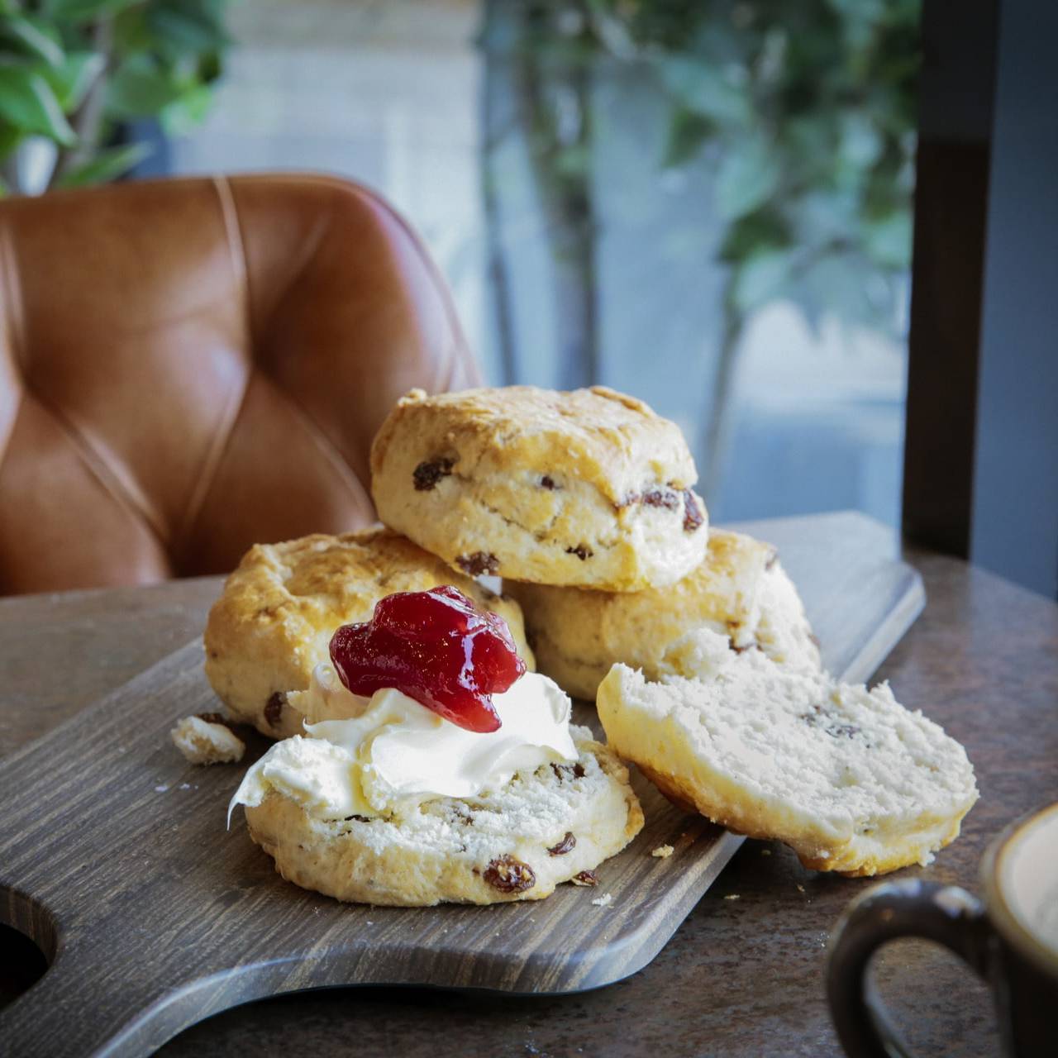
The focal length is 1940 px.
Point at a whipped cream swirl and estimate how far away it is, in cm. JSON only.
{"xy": [402, 748], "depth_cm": 35.0}
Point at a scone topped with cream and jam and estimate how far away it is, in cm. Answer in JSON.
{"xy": [435, 767], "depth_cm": 35.1}
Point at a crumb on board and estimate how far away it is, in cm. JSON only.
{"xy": [207, 741], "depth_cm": 39.8}
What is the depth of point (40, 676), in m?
0.472
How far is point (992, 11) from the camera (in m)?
0.525
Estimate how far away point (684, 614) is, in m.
0.418
